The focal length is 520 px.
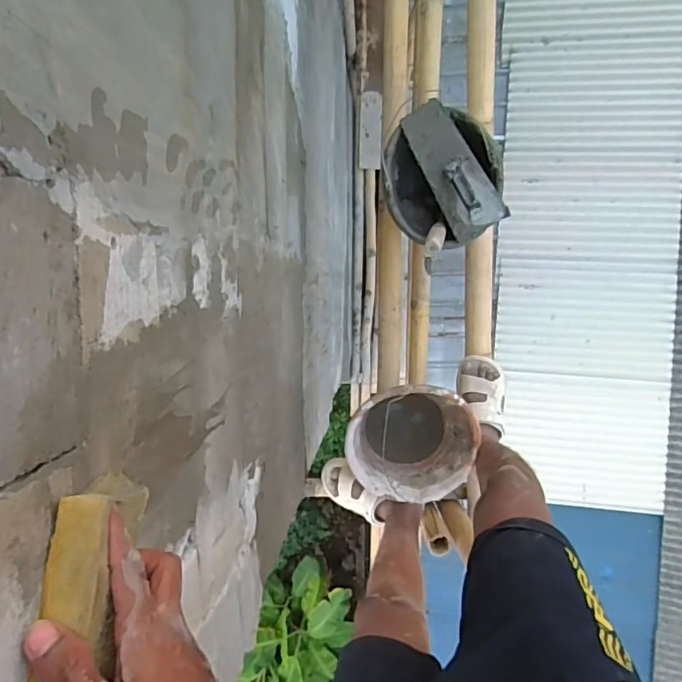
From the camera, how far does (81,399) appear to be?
33.3cm

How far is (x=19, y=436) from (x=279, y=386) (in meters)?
0.750

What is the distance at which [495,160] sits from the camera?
1.051 metres

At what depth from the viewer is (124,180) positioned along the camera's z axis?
38.7cm

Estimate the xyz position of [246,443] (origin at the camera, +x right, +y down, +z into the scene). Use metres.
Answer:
(-0.137, 0.149, 0.755)

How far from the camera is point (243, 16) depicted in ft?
2.449

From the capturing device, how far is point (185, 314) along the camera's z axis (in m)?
0.512

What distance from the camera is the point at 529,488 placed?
79.1 centimetres

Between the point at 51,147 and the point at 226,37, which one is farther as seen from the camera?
the point at 226,37

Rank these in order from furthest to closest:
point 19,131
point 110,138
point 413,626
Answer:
point 413,626, point 110,138, point 19,131

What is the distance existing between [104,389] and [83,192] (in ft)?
0.434

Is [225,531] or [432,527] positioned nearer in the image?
[225,531]

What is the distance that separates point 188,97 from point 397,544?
91.6 cm

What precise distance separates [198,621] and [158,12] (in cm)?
57.8

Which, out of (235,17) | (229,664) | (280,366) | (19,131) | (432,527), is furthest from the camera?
(432,527)

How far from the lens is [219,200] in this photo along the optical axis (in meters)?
0.625

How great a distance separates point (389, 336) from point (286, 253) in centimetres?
34.3

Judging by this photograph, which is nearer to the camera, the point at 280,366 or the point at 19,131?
the point at 19,131

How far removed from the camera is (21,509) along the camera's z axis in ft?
0.905

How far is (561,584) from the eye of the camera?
1.936 ft

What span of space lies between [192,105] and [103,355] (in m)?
0.304

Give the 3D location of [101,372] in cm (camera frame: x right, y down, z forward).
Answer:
(-16.5, 2.2, 35.9)

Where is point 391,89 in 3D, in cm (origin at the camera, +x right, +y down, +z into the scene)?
(12.0, -59.7, 123.2)
